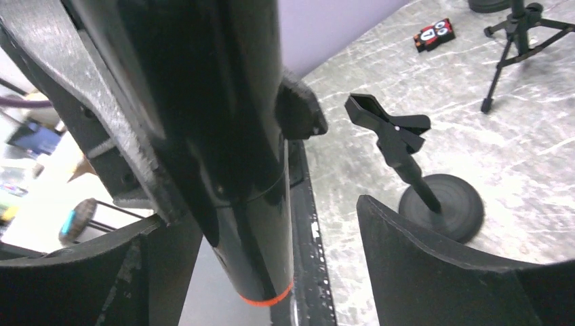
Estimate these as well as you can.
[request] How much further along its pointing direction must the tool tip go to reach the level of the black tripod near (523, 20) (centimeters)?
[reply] 31.4
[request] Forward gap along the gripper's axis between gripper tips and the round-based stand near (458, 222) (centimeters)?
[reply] 10.3
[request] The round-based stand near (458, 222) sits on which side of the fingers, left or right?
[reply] right
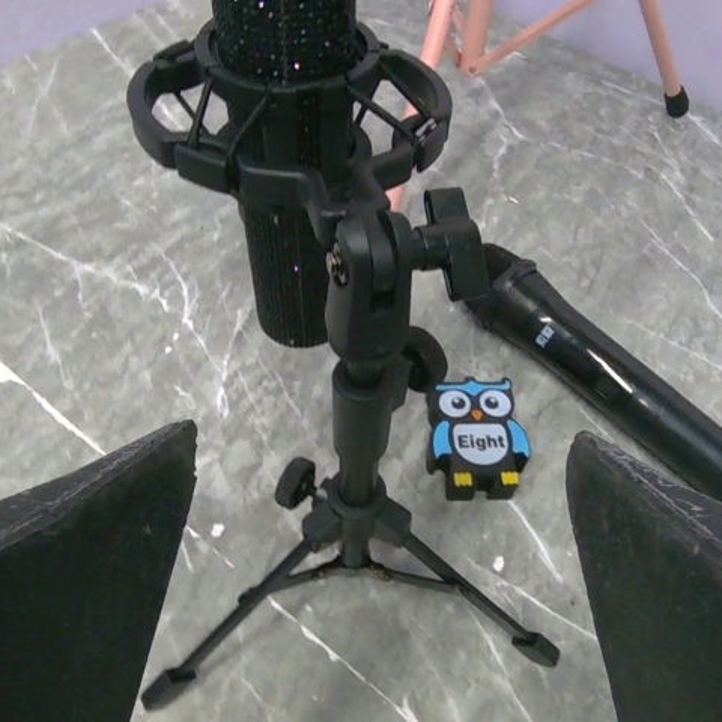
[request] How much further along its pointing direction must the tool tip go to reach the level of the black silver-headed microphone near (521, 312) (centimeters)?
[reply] 19.0
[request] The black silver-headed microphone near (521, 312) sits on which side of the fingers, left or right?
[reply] right
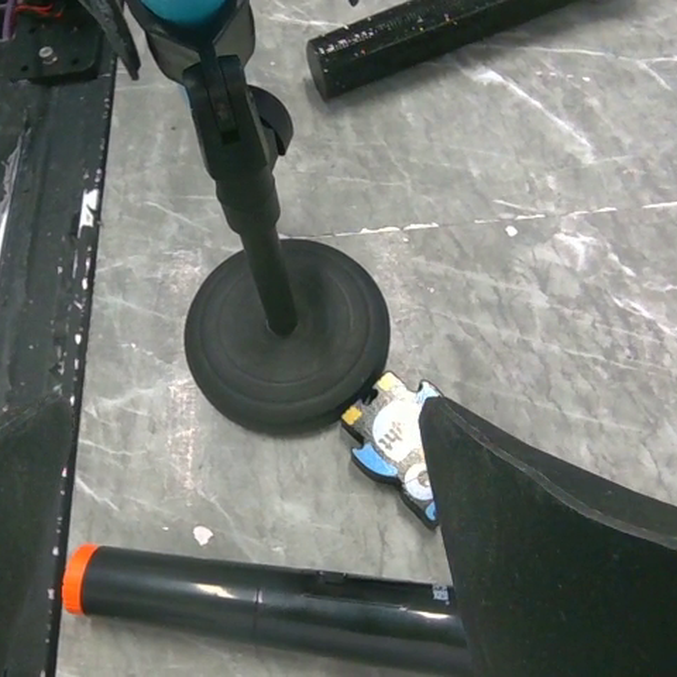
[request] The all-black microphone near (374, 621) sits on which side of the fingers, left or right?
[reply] right
